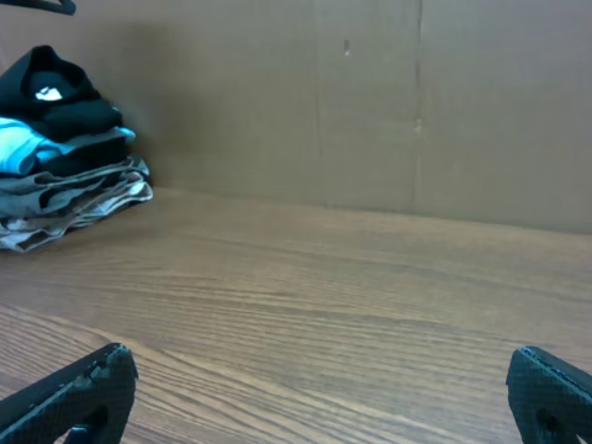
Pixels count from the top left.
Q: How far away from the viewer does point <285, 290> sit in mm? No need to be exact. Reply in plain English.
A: Seen from the camera, point <285, 290> lies at a depth of 461 millimeters.
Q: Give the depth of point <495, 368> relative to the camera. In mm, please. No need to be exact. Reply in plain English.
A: The camera is separated from point <495, 368> by 330 millimeters.
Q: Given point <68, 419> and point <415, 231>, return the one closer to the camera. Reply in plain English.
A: In the depth comparison of point <68, 419> and point <415, 231>, the closer one is point <68, 419>.
